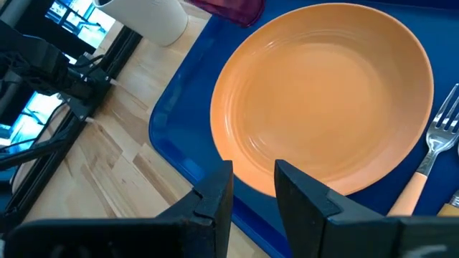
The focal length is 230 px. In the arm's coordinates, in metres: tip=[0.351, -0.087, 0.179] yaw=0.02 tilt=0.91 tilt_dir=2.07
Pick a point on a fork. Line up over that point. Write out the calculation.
Fork: pixel (442, 138)
Going straight down, the gripper lands at: (328, 204)
Error right in the image ≈ 0.113 m
Error up in the image ≈ 0.056 m
Image right, in the arm's axes = (cos(yaw), sin(yaw)) = (cos(0.02), sin(0.02)) = (1.000, 0.020)
Image up, in the arm's axes = (-sin(yaw), cos(yaw)) = (-0.020, 1.000)
Move = error right · image right + error up · image up = 0.113 · (1.000, 0.020) + 0.056 · (-0.020, 1.000) = (0.112, 0.058) m
Target = tip + move = (0.351, -0.087) + (0.112, 0.058) = (0.463, -0.029) m
Length of the move = √(0.112² + 0.058²) = 0.126 m
Lined up to begin with (within 0.02 m)? 0.126 ≥ 0.02, so no
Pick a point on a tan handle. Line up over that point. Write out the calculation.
Tan handle: pixel (402, 208)
Going straight down, the gripper lands at: (328, 204)
Error right in the image ≈ 0.066 m
Error up in the image ≈ -0.008 m
Image right, in the arm's axes = (cos(yaw), sin(yaw)) = (cos(0.02), sin(0.02)) = (1.000, 0.020)
Image up, in the arm's axes = (-sin(yaw), cos(yaw)) = (-0.020, 1.000)
Move = error right · image right + error up · image up = 0.066 · (1.000, 0.020) + (-0.008) · (-0.020, 1.000) = (0.066, -0.007) m
Target = tip + move = (0.351, -0.087) + (0.066, -0.007) = (0.417, -0.094) m
Length of the move = √(0.066² + (-0.007)²) = 0.066 m
Lined up to begin with (within 0.02 m)? 0.066 ≥ 0.02, so no
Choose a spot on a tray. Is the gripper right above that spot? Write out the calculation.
Tray: pixel (181, 135)
Going straight down, the gripper lands at: (328, 204)
Error right in the image ≈ -0.223 m
Error up in the image ≈ 0.124 m
Image right, in the arm's axes = (cos(yaw), sin(yaw)) = (cos(0.02), sin(0.02)) = (1.000, 0.020)
Image up, in the arm's axes = (-sin(yaw), cos(yaw)) = (-0.020, 1.000)
Move = error right · image right + error up · image up = -0.223 · (1.000, 0.020) + 0.124 · (-0.020, 1.000) = (-0.225, 0.120) m
Target = tip + move = (0.351, -0.087) + (-0.225, 0.120) = (0.126, 0.033) m
Length of the move = √((-0.225)² + 0.120²) = 0.255 m
Lined up (within 0.02 m)? 0.255 ≥ 0.02, so no
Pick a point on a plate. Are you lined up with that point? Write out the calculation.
Plate: pixel (323, 97)
Going straight down, the gripper lands at: (328, 204)
Error right in the image ≈ 0.014 m (measured parallel to the ground, though from here the point appears left of the landing spot)
Error up in the image ≈ 0.129 m
Image right, in the arm's axes = (cos(yaw), sin(yaw)) = (cos(0.02), sin(0.02)) = (1.000, 0.020)
Image up, in the arm's axes = (-sin(yaw), cos(yaw)) = (-0.020, 1.000)
Move = error right · image right + error up · image up = 0.014 · (1.000, 0.020) + 0.129 · (-0.020, 1.000) = (0.011, 0.129) m
Target = tip + move = (0.351, -0.087) + (0.011, 0.129) = (0.362, 0.042) m
Length of the move = √(0.011² + 0.129²) = 0.129 m
Lined up (within 0.02 m)? 0.129 ≥ 0.02, so no
